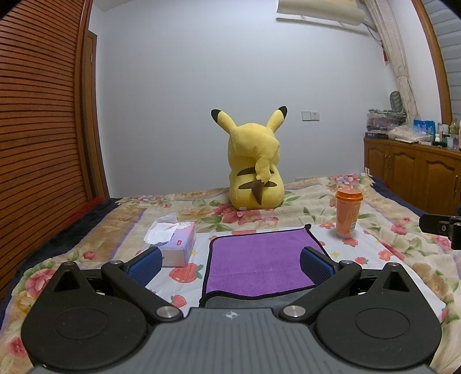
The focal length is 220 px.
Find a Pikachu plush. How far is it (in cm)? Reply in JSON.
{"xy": [256, 185], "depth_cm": 81.2}
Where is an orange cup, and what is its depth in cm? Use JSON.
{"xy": [349, 199], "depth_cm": 51.0}
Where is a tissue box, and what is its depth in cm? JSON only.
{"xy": [176, 251], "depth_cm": 47.8}
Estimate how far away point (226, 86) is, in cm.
164.5
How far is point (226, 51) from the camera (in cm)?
154.4
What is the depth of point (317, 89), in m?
1.653
